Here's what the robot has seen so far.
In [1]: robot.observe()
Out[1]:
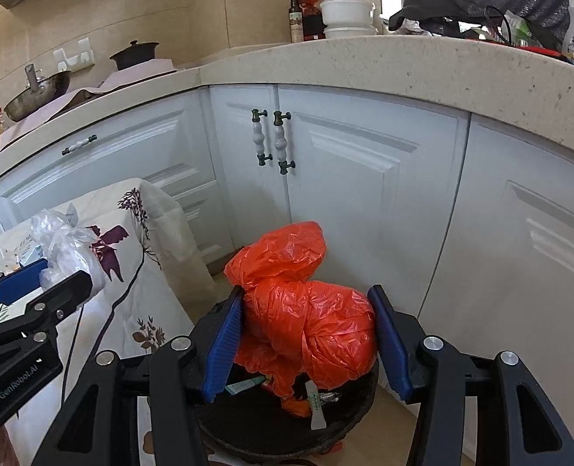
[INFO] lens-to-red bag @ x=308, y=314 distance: 94 millimeters
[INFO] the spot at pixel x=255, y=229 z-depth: 849 millimeters
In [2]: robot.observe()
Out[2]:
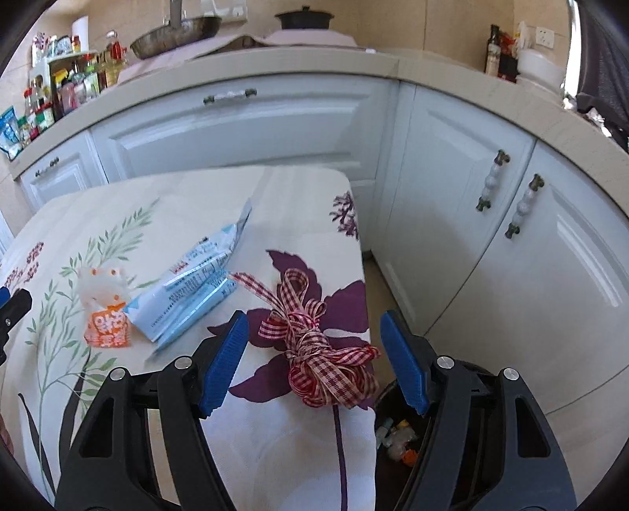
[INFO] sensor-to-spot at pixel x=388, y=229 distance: 761 millimeters
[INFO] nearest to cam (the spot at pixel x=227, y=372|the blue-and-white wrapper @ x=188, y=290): the spot at pixel x=227, y=372
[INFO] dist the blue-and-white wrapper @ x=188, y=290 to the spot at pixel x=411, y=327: 709 millimeters
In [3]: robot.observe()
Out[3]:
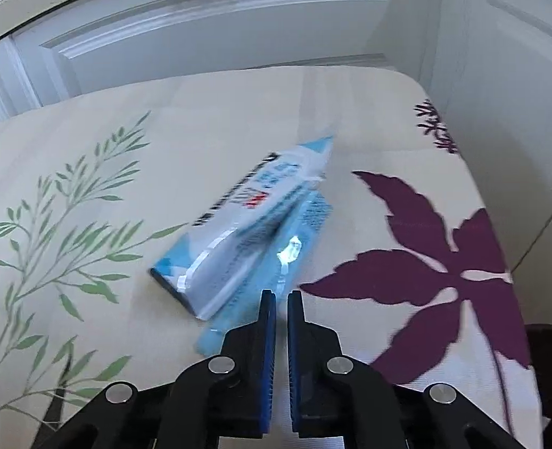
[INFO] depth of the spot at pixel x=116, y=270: 158 millimeters
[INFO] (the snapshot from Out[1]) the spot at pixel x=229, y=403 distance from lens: 364 millimeters
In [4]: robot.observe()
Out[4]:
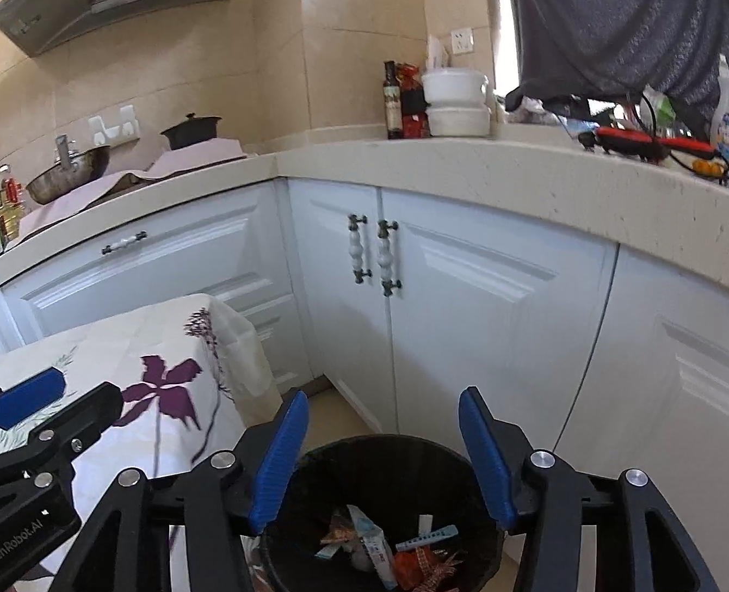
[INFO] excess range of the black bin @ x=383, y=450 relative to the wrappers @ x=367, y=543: 81 millimeters
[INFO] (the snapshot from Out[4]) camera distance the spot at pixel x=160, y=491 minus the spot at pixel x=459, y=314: -358 millimeters
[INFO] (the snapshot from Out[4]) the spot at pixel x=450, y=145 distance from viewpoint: 298 millimeters
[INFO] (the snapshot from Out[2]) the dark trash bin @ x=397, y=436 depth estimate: 297 millimeters
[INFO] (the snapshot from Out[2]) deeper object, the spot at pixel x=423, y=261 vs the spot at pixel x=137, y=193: the spot at pixel x=423, y=261
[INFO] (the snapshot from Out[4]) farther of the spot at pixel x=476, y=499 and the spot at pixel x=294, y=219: the spot at pixel x=294, y=219
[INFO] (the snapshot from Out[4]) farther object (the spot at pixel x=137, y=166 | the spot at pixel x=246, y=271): the spot at pixel x=137, y=166
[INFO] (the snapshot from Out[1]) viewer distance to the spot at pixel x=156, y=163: 743 millimeters
